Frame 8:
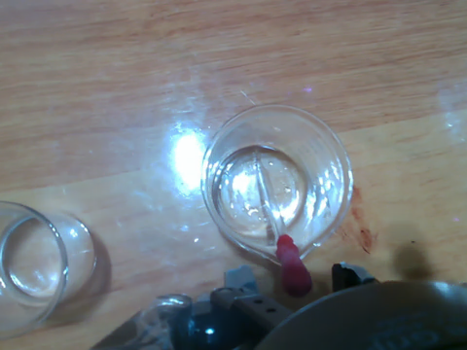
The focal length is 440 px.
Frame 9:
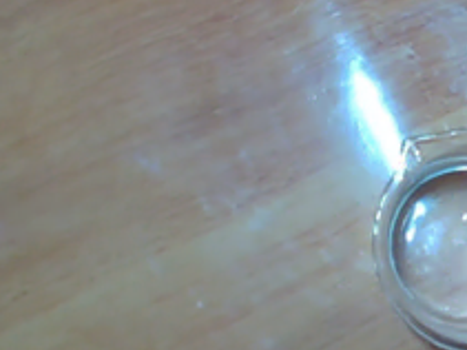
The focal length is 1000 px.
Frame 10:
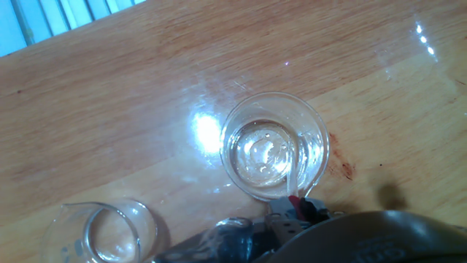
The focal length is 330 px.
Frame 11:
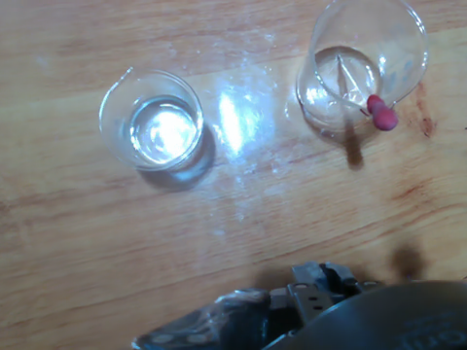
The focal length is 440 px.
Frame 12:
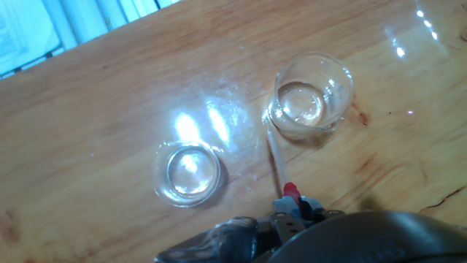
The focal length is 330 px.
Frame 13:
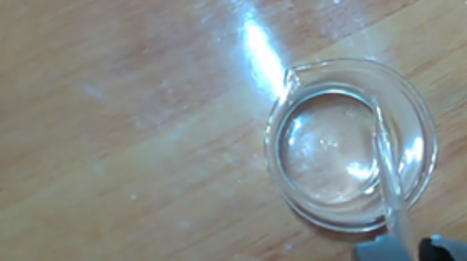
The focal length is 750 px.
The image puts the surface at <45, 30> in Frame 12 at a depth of 0.44 m.
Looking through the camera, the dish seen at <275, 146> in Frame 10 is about 0.34 m away.
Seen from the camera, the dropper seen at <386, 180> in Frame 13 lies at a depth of 0.39 m.
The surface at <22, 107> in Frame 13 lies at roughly 0.41 m from the camera.
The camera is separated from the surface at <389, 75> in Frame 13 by 0.40 m.
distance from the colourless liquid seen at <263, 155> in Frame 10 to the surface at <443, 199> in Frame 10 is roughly 0.19 m
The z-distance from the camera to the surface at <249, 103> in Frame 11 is 0.40 m.
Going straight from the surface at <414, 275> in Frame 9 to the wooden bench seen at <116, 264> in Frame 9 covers 0.12 m.
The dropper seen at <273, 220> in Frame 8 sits 0.33 m from the camera.
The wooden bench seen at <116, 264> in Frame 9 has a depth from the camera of 0.42 m.
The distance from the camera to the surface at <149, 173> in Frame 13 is 0.41 m.
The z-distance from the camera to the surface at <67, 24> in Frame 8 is 0.34 m.
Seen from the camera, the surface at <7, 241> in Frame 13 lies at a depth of 0.41 m.
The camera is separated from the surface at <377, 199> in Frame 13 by 0.39 m.
